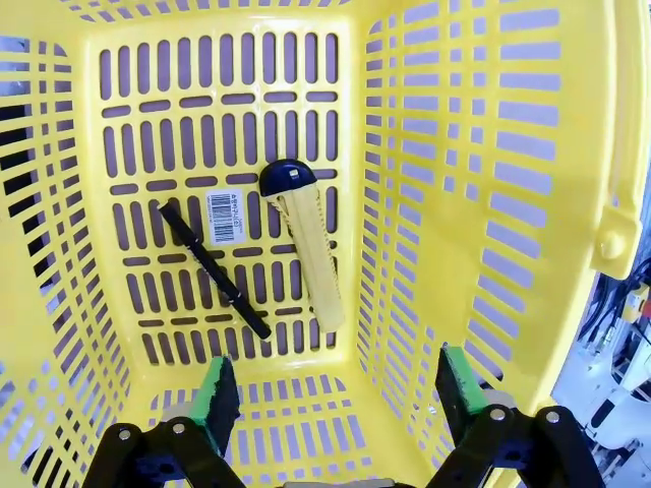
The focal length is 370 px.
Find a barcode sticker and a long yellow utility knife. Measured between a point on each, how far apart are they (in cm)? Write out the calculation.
Barcode sticker: at (227, 224), depth ~ 24.9 cm
Long yellow utility knife: at (288, 183), depth ~ 23.2 cm
Offset in the image plane ~ 5.1 cm
Depth offset = 24.9 - 23.2 = 1.7 cm
Straight-line distance = sqrt(offset in the image plane**2 + depth offset**2) = sqrt(5.1**2 + 1.7**2) = 5.4 cm
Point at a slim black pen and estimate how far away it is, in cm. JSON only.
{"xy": [240, 304], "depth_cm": 26.7}
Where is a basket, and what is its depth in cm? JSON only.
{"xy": [469, 132], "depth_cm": 14.5}
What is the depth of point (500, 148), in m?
0.130
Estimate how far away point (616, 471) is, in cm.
173.7
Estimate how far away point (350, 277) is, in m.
0.291
